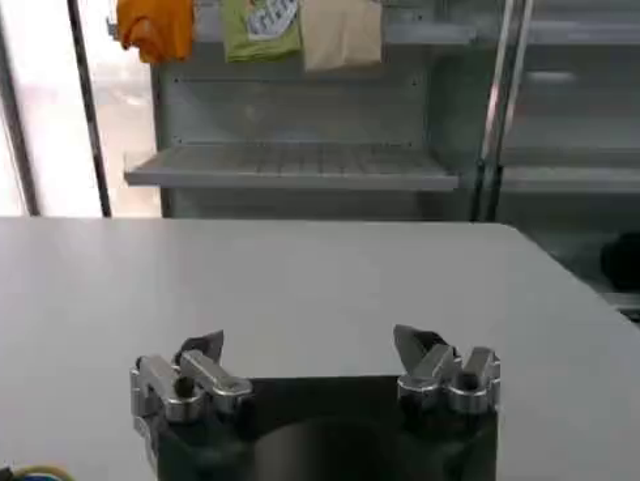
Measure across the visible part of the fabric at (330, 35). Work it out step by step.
True span ~ 18.8 cm
Edge pixels: (302, 35), (380, 35)
Span in the image = 380 - 302 = 78 px
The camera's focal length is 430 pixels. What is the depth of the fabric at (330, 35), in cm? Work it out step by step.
Distance from the camera = focal length * true span / span in the image = 430 * 18.8 / 78 = 103.6 cm
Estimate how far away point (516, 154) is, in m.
1.40
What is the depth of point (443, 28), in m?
1.05
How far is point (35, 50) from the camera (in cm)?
164.9
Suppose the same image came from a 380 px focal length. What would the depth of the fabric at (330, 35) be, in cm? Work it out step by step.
Distance from the camera = focal length * true span / span in the image = 380 * 18.8 / 78 = 91.6 cm
